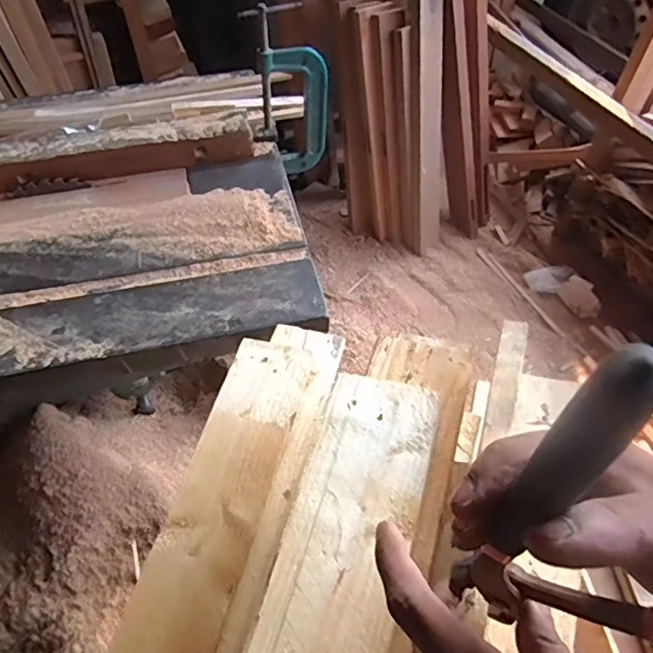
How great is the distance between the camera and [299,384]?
0.516 meters

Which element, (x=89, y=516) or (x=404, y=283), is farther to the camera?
(x=404, y=283)

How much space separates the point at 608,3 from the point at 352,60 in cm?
137.0

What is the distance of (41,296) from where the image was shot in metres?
0.781

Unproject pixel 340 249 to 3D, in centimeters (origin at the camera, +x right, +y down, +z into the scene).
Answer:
(4.7, -26.1, 187.3)

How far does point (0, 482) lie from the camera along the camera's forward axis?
1.220 meters

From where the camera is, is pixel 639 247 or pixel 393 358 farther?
pixel 639 247

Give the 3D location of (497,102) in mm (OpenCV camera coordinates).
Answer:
(680, -896, 2224)

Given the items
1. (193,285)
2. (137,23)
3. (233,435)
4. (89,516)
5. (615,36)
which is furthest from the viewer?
(615,36)

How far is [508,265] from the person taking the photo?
1.862 meters

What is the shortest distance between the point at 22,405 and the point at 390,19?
139.3 centimetres

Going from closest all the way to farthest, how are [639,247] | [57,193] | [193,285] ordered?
[193,285], [57,193], [639,247]

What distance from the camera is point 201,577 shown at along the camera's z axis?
424 mm

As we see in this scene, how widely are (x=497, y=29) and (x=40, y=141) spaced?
1.607 metres

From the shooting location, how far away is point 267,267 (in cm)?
81.7

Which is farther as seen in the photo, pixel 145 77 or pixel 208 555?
pixel 145 77

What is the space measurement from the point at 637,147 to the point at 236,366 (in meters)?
1.458

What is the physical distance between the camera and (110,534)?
108.4cm

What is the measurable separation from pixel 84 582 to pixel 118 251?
0.650 meters

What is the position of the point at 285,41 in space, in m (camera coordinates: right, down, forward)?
(-0.135, -0.932, 1.800)

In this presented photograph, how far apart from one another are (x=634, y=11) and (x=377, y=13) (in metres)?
1.332

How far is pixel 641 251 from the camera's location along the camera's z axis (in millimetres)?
1595

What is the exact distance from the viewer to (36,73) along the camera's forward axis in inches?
64.74
